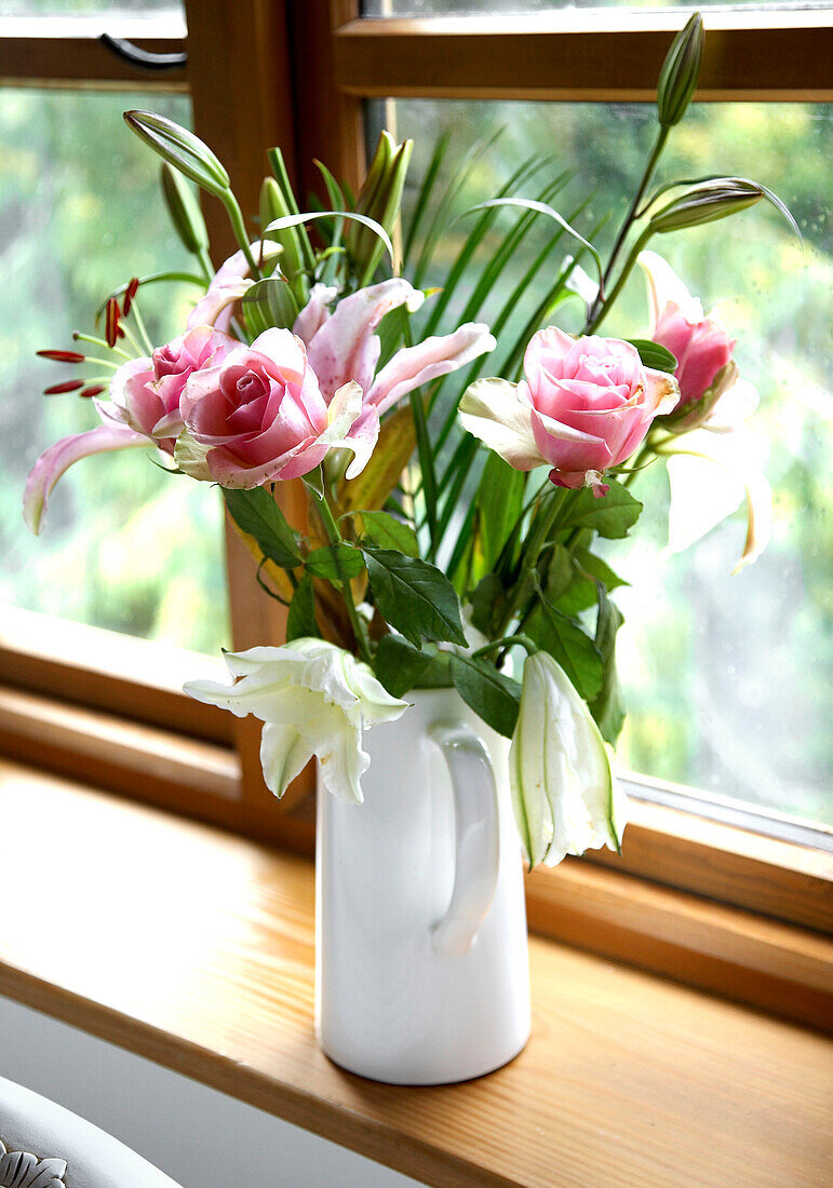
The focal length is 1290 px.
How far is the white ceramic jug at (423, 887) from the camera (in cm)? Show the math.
Edge pixels: (423, 690), (423, 1086)
True size ≈ 21.7 cm
Size in pixels = 1086 − 690 = 396 px
Depth = focal length × true size / size in pixels = 1290 × 21.7 / 396 = 70.7 cm
